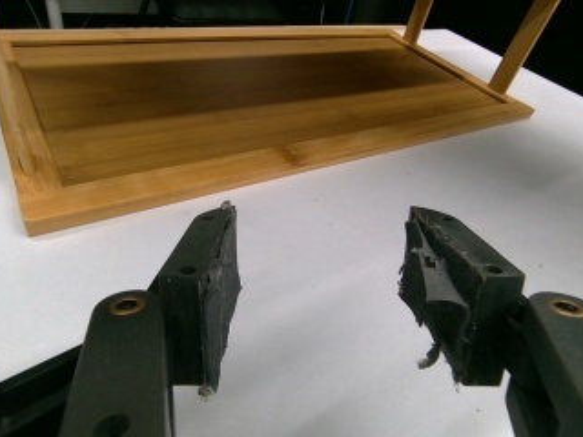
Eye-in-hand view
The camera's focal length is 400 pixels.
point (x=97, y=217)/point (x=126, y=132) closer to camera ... Point (x=97, y=217)
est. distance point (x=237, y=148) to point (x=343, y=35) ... 29.3 centimeters
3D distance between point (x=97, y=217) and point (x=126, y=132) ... 7.7 centimeters
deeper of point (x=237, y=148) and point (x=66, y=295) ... Point (x=237, y=148)
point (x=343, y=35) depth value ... 47.8 centimeters
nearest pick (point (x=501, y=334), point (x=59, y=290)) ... Point (x=501, y=334)
